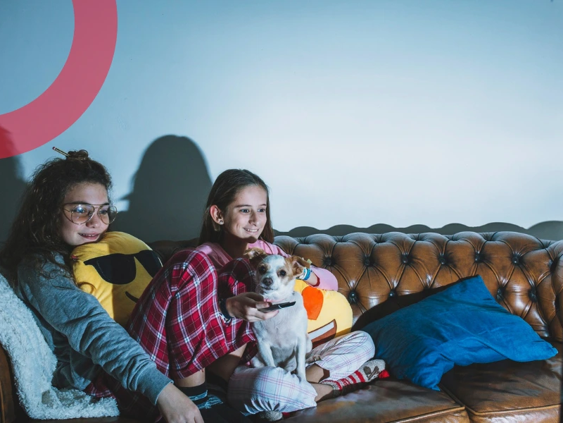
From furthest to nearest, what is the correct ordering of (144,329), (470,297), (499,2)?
1. (499,2)
2. (470,297)
3. (144,329)

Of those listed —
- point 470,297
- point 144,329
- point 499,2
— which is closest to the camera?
point 144,329

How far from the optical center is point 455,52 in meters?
2.18

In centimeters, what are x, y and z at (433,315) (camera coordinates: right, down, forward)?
(61, 42, 170)

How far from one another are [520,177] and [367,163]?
0.86 m

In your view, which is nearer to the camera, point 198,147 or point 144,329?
point 144,329

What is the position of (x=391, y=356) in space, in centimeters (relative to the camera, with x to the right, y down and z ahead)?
(41, 54, 159)

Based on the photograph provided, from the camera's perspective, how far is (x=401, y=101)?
2195 millimetres

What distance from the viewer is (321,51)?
2148 millimetres

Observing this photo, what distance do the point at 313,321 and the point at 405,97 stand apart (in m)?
1.25

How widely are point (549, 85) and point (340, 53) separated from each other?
1156mm

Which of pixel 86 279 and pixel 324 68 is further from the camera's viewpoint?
pixel 324 68

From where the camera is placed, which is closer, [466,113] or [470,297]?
[470,297]

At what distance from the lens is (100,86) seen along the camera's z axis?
2.10 metres

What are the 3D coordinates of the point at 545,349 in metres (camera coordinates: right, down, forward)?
(1.03, 0.54, 1.60)

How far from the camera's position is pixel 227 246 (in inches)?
66.4

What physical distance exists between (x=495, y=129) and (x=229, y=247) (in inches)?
61.1

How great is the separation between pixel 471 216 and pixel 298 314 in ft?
4.34

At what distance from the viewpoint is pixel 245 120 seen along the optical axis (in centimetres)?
215

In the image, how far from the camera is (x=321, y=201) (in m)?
2.22

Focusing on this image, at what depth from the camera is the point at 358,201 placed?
224 centimetres

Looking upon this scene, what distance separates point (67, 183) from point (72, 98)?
0.76 m

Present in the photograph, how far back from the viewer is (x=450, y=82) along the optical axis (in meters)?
2.19
